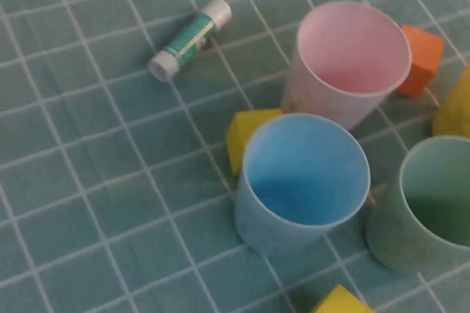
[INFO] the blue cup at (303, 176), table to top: 0.088 metres.
